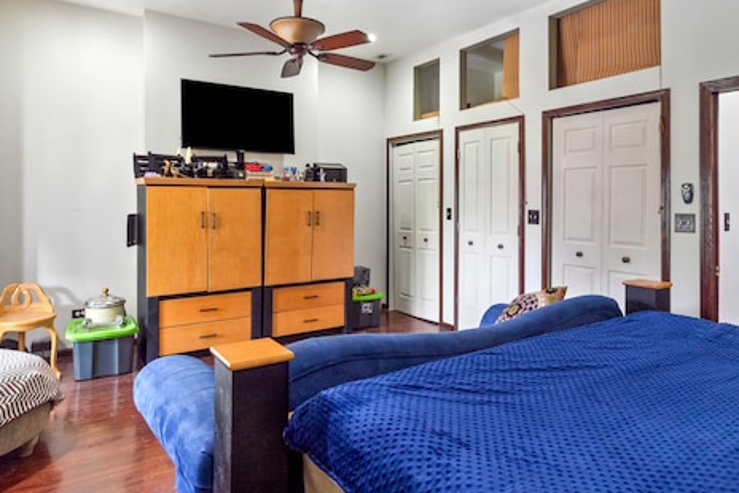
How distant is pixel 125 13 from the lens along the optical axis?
428cm

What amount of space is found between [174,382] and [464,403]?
1064 millimetres

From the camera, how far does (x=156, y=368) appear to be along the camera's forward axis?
1904 millimetres

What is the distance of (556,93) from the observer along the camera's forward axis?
12.8 ft

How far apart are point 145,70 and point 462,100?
2.92 metres

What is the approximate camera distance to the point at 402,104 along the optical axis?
18.1ft

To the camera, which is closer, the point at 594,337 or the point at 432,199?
the point at 594,337

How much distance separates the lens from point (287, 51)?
11.1 feet

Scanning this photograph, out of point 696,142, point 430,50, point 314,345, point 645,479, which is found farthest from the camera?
point 430,50

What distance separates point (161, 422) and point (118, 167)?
3381 millimetres

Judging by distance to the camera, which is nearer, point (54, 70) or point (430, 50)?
point (54, 70)

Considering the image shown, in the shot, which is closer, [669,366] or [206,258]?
[669,366]

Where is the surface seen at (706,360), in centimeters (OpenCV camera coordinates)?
(109, 37, 154)

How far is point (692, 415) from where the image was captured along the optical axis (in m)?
1.12

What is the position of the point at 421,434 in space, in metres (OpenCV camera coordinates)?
(0.11, 0.39, 1.00)

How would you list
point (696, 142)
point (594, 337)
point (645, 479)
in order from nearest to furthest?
point (645, 479), point (594, 337), point (696, 142)

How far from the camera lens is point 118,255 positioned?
4.38 m

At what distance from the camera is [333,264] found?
4.59 m

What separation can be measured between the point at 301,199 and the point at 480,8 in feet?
7.42

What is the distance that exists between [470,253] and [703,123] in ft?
7.46

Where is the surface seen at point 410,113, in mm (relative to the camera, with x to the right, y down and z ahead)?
(461, -1497, 5396)

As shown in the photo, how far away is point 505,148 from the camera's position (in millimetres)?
4362

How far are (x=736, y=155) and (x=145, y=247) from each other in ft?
14.9
